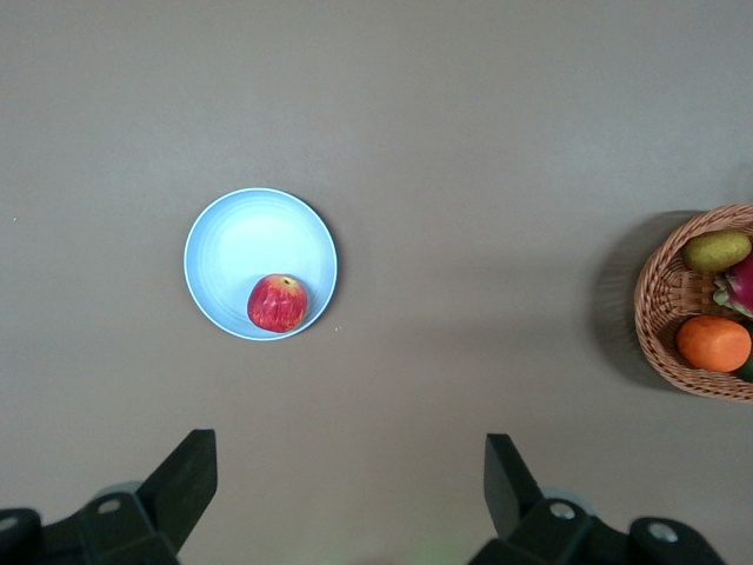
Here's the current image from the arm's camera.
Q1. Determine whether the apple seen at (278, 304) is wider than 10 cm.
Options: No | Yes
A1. No

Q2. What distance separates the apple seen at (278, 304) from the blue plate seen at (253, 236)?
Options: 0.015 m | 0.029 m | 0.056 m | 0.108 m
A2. 0.108 m

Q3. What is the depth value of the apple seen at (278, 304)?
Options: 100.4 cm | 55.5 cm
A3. 55.5 cm

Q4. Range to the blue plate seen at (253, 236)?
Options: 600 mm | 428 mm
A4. 600 mm

